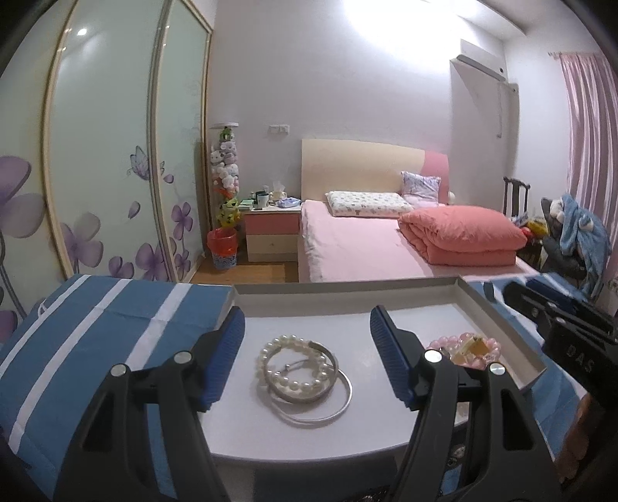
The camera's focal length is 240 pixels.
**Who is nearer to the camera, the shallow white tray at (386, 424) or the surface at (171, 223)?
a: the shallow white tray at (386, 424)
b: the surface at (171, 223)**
a

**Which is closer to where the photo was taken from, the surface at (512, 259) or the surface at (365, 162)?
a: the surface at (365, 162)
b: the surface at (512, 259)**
b

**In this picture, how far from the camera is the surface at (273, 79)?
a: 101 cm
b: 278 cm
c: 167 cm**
c

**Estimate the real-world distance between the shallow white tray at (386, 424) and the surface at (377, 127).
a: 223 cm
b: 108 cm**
a

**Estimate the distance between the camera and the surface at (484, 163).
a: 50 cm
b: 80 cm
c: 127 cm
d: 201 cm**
d

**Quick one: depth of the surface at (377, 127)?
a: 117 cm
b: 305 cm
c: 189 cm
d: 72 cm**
c

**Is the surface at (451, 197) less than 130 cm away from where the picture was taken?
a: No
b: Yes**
a

